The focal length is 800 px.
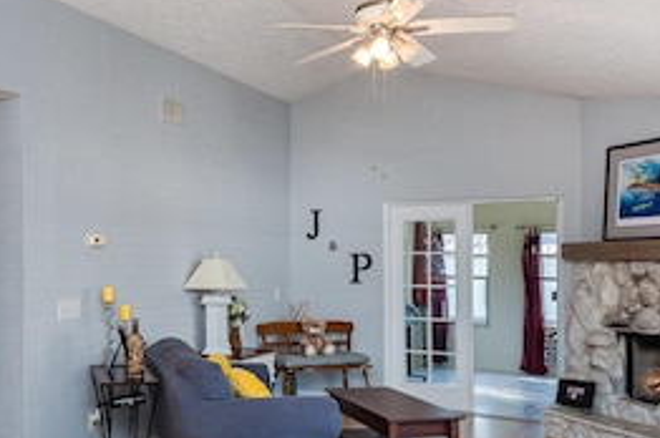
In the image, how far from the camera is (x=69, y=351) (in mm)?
4829

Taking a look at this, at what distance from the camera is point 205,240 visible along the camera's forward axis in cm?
644

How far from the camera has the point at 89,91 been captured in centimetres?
508

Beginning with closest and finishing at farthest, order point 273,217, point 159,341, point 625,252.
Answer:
1. point 159,341
2. point 625,252
3. point 273,217

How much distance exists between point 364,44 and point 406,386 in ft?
13.7

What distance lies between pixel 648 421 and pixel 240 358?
2.98 metres

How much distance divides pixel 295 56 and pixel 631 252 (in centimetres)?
301

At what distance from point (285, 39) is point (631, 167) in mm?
2833

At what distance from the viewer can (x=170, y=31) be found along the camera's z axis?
18.7 feet

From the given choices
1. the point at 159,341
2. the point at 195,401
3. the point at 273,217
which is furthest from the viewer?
the point at 273,217

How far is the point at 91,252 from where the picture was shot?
5083mm

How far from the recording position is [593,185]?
23.0 ft

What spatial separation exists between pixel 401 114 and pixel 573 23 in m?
2.83

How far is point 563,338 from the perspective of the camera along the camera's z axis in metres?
7.02

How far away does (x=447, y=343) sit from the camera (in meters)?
7.65

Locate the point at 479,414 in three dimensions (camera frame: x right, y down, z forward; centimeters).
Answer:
(130, 178, 755)

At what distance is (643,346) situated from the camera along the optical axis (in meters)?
6.64

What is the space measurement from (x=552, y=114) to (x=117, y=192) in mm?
3794

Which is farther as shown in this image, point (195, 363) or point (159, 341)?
point (159, 341)

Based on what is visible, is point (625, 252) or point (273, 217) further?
point (273, 217)

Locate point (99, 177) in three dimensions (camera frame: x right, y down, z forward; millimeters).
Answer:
(-1545, -279, 5171)

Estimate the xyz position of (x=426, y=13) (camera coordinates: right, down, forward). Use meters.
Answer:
(0.55, -1.25, 5.17)
